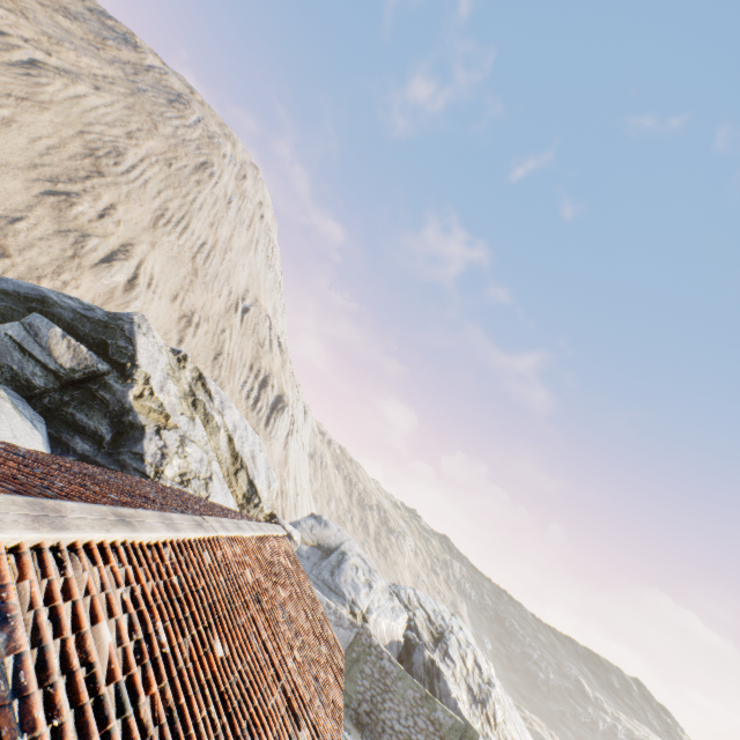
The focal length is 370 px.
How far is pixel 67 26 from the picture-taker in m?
45.9

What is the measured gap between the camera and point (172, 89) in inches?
2354

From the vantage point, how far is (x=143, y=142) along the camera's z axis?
44.0 metres

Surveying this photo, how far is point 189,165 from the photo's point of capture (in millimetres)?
50969

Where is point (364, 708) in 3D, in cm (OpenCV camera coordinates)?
(-24, 1587, 1736)

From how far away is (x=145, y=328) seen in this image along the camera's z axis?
16.8 metres

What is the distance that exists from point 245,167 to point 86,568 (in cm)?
8274

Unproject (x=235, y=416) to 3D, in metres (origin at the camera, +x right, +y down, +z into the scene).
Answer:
(-7.47, 2.60, 20.52)

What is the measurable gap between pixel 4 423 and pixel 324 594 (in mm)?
16053

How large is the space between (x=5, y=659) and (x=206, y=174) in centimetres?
6392

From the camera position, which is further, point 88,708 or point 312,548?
point 312,548

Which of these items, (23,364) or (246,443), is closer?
(23,364)

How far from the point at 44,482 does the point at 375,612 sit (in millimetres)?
21202

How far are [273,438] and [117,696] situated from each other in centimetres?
4409

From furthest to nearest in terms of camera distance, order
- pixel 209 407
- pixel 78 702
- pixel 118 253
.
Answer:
pixel 118 253, pixel 209 407, pixel 78 702

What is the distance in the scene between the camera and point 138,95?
161 feet

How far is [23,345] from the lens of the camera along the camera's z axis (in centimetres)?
1297

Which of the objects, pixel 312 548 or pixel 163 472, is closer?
pixel 163 472

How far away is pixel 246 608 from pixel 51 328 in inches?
527

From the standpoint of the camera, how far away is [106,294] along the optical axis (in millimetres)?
30078

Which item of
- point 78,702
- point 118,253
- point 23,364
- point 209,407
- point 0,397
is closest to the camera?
point 78,702

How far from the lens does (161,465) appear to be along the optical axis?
44.9 feet

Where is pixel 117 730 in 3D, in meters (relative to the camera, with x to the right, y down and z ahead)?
(-1.73, 2.47, 2.54)
